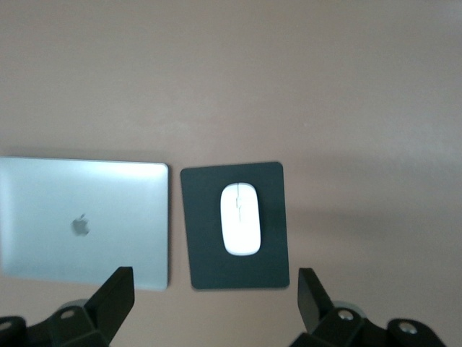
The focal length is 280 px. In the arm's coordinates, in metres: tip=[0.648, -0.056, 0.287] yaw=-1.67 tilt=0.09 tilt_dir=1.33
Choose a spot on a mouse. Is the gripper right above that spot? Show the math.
Mouse: pixel (240, 200)
Spot straight below the gripper: (242, 204)
Gap right in the picture ~ -0.005 m
Gap up in the picture ~ 0.006 m
Picture right, in the arm's axes = (cos(yaw), sin(yaw)) = (cos(-1.67), sin(-1.67)) = (-0.099, -0.995)
Picture up, in the arm's axes = (-sin(yaw), cos(yaw)) = (0.995, -0.099)
Move = gap right * picture right + gap up * picture up = -0.005 * (-0.099, -0.995) + 0.006 * (0.995, -0.099) = (0.006, 0.004) m
Target = tip + move = (0.648, -0.056) + (0.006, 0.004) = (0.654, -0.052) m
Distance to move = sqrt(0.006**2 + 0.004**2) = 0.007 m
Lined up (within 0.02 m)? 0.007 < 0.02, so yes
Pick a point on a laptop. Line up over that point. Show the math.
Laptop: pixel (79, 220)
Spot straight below the gripper: (242, 204)
Gap right in the picture ~ -0.275 m
Gap up in the picture ~ -0.027 m
Picture right, in the arm's axes = (cos(yaw), sin(yaw)) = (cos(-1.67), sin(-1.67)) = (-0.099, -0.995)
Picture up, in the arm's axes = (-sin(yaw), cos(yaw)) = (0.995, -0.099)
Move = gap right * picture right + gap up * picture up = -0.275 * (-0.099, -0.995) + (-0.027) * (0.995, -0.099) = (0.000, 0.276) m
Target = tip + move = (0.648, -0.056) + (0.000, 0.276) = (0.648, 0.220) m
Distance to move = sqrt(0.000**2 + 0.276**2) = 0.276 m
Lined up before the move (within 0.02 m)? 0.276 >= 0.02, so no
